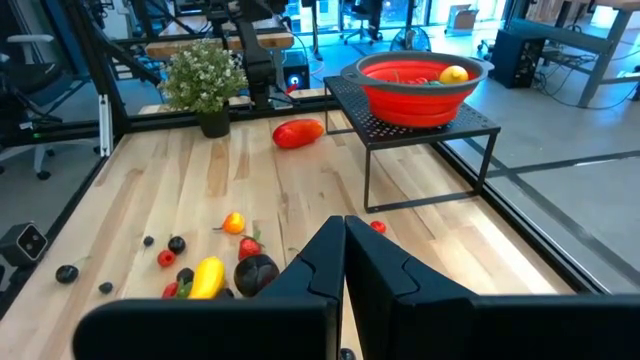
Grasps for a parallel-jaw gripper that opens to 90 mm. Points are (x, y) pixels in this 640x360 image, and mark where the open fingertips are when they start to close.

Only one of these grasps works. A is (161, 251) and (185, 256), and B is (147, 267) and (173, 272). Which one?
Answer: A

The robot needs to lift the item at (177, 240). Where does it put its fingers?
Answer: [[162, 247], [189, 254]]

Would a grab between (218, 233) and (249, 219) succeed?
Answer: Yes

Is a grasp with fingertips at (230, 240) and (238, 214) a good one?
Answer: Yes

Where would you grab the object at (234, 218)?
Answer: [[219, 234], [249, 219]]

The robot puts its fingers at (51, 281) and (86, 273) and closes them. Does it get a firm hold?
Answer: Yes

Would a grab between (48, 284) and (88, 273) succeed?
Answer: Yes

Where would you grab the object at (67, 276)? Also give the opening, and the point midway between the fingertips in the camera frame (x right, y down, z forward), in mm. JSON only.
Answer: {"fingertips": [[50, 288], [87, 267]], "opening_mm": 46, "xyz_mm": [-346, 136, 450]}

